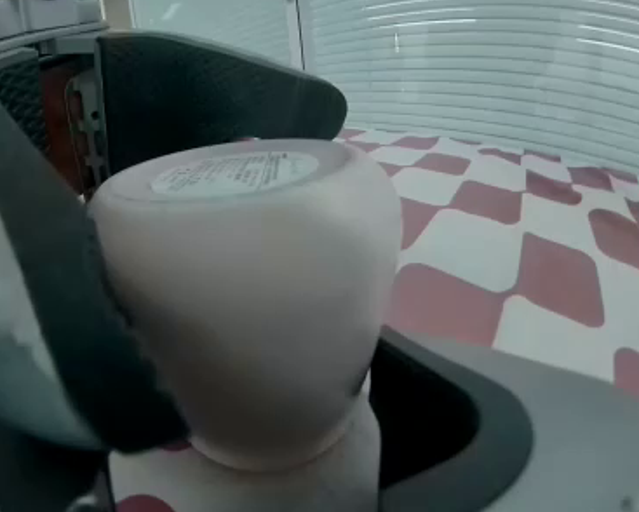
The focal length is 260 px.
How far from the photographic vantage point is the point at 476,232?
22.5cm

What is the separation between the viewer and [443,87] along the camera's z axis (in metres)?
0.447

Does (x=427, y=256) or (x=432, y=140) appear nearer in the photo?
(x=427, y=256)

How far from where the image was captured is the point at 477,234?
22.3cm

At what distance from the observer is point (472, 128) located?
18.13 inches

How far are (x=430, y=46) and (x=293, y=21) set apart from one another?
351 mm

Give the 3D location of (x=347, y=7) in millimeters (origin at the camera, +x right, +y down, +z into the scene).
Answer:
(92, -533, 434)

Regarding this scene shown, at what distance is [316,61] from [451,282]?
0.620 m

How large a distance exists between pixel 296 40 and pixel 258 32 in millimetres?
163

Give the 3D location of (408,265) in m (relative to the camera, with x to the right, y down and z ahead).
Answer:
(0.064, 0.008, 0.194)

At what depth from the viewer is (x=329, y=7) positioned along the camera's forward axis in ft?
1.474

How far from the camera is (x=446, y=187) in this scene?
0.993 feet

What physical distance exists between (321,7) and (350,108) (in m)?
0.258

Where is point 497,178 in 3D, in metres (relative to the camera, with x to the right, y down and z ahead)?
(0.239, -0.091, 0.322)

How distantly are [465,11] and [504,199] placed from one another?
0.373 metres

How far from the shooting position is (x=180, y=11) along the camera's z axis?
2.251ft

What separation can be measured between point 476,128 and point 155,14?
4.723ft

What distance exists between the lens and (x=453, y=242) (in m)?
0.215

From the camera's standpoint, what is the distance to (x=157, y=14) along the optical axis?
76.7 centimetres

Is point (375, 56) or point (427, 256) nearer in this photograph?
point (427, 256)
